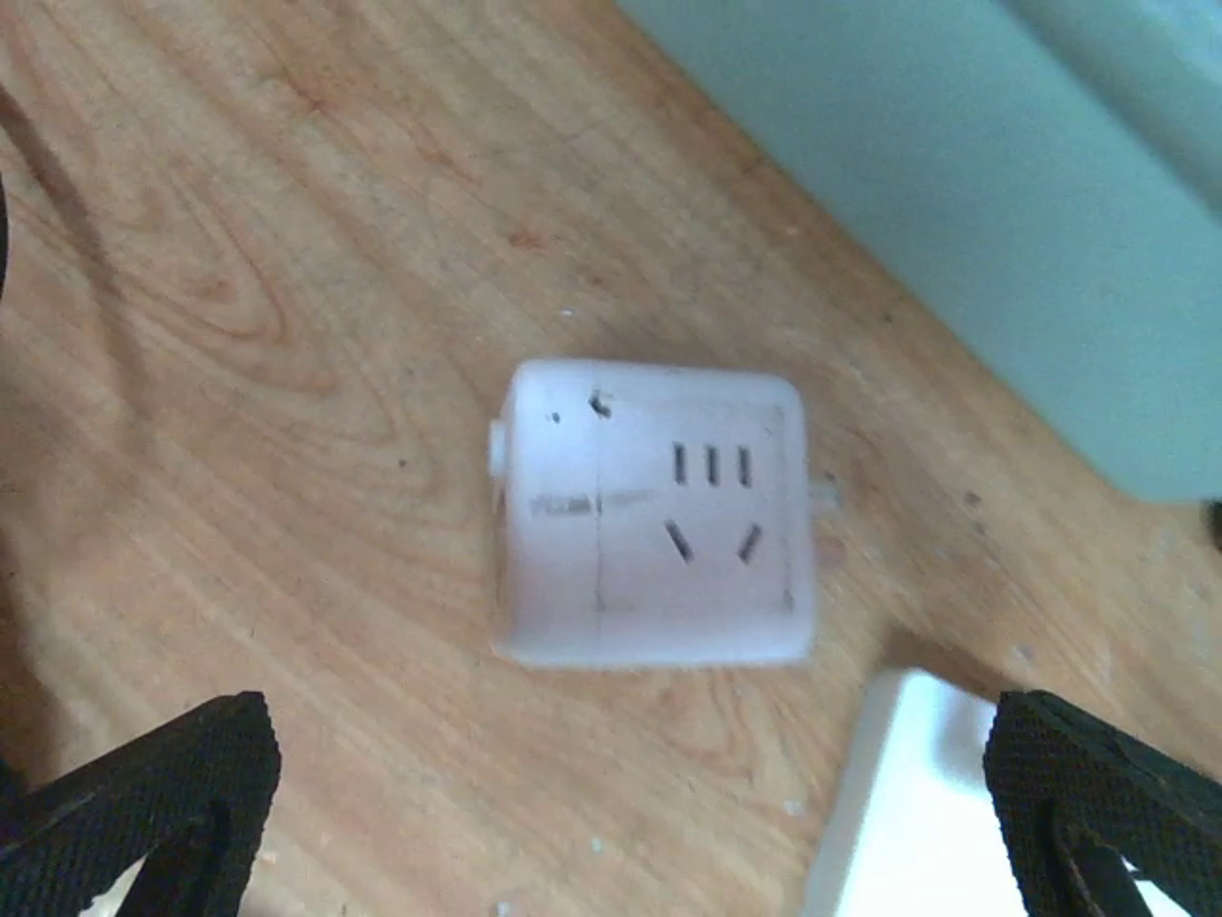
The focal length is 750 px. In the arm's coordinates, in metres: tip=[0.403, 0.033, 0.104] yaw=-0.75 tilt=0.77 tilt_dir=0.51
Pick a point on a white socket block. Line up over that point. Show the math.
White socket block: pixel (655, 507)
Where the gripper would land: (529, 706)
Offset right in the image ≈ 0.013 m
Offset up in the image ≈ 0.036 m
Image right, in the arm's axes = (cos(yaw), sin(yaw)) = (cos(-0.75), sin(-0.75)) = (0.732, -0.682)
Image up, in the arm's axes = (-sin(yaw), cos(yaw)) = (0.682, 0.732)
Move = offset right * image right + offset up * image up = 0.013 * (0.732, -0.682) + 0.036 * (0.682, 0.732) = (0.034, 0.017) m
Goal = tip + move = (0.403, 0.033) + (0.034, 0.017) = (0.437, 0.050) m
Distance to move = sqrt(0.034^2 + 0.017^2) = 0.038 m
Lined up already (within 0.02 m)? 0.038 >= 0.02, so no
